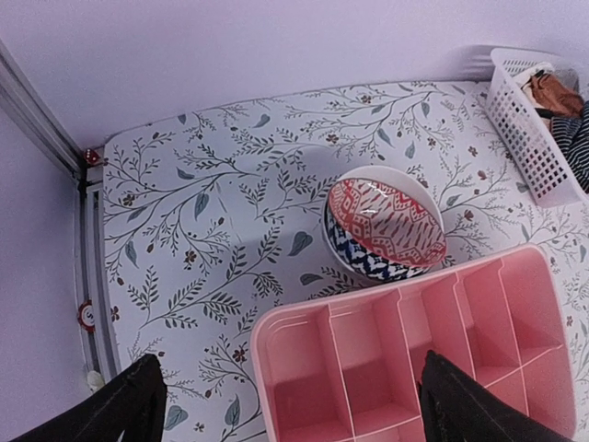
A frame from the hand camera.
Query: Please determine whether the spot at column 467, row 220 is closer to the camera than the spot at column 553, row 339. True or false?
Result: false
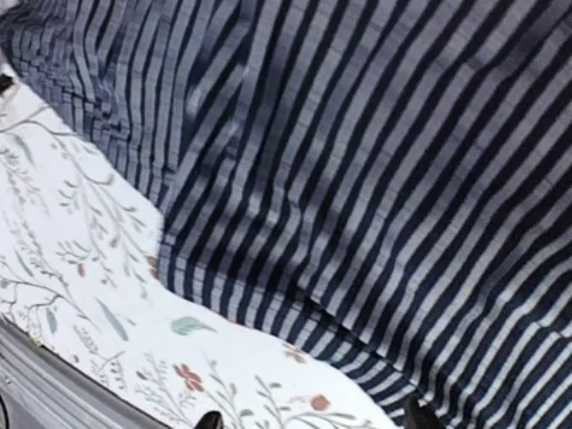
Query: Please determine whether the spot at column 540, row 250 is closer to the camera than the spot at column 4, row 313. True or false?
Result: true
